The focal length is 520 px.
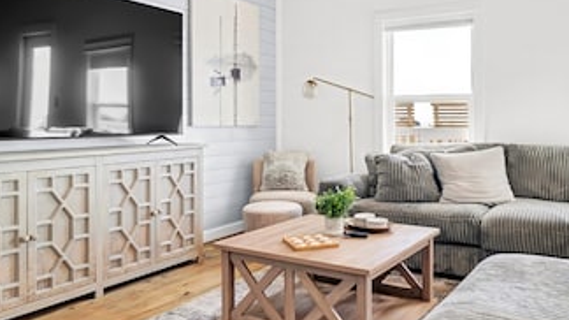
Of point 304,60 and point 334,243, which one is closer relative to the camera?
point 334,243

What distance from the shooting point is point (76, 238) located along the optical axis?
10.3 feet

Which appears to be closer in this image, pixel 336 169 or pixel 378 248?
pixel 378 248

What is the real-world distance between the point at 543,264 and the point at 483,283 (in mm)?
362

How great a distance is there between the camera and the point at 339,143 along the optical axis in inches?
192

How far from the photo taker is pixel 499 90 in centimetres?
406

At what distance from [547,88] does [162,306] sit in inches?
124

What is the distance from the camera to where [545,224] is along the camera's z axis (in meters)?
2.99

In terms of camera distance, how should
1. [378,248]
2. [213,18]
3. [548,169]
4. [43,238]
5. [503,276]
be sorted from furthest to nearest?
[213,18], [548,169], [43,238], [378,248], [503,276]

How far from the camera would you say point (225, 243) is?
261 centimetres

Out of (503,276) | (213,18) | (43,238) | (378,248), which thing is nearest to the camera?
(503,276)

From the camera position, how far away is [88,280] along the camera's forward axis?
10.6ft

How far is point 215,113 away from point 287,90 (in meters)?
0.99

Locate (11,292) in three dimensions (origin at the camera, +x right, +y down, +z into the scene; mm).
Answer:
(-1374, 664, 2861)

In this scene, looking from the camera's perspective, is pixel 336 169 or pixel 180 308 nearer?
pixel 180 308

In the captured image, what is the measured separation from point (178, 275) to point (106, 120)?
114cm

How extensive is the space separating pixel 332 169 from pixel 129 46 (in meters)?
2.20

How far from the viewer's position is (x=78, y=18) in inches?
127

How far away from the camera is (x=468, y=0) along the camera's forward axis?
413cm

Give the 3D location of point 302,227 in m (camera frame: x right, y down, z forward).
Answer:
(0.11, 0.37, 2.94)

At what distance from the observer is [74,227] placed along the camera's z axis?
3.12m

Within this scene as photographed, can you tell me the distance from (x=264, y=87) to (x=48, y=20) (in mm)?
2306

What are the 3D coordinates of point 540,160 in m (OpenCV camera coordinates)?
(1.84, 0.01, 3.61)
